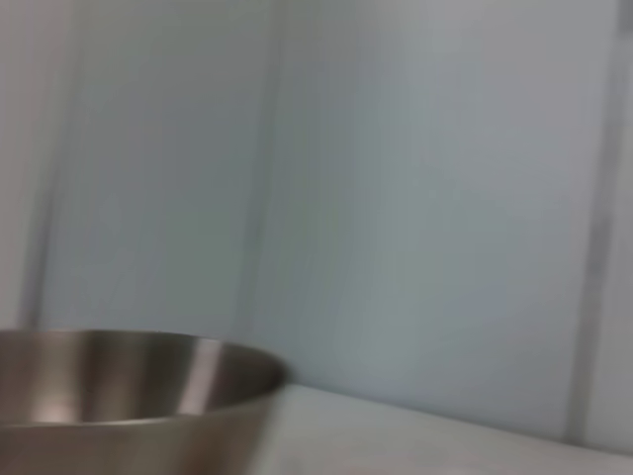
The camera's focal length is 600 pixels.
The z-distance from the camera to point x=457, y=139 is 25.5 in.
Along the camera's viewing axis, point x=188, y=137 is 33.9 in out.
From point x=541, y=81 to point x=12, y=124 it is 28.9 in.
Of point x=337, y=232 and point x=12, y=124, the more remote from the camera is point x=12, y=124.
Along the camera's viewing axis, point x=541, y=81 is 23.7 in out.
